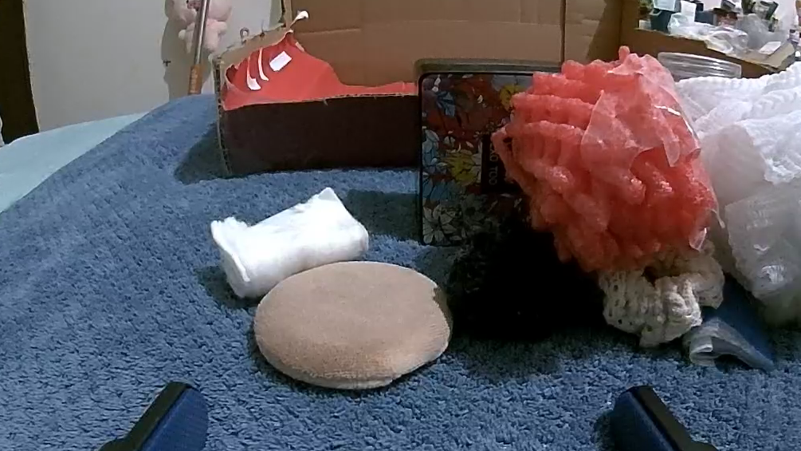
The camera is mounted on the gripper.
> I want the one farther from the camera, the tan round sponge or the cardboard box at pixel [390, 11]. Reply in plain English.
Of the two, the tan round sponge and the cardboard box at pixel [390, 11], the farther is the cardboard box.
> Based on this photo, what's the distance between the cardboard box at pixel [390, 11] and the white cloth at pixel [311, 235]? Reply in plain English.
Taking depth into account, the cardboard box at pixel [390, 11] and the white cloth at pixel [311, 235] are 14.6 in apart.
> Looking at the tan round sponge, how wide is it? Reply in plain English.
A gripper closing on the tan round sponge needs an opening of about 2.0 in.
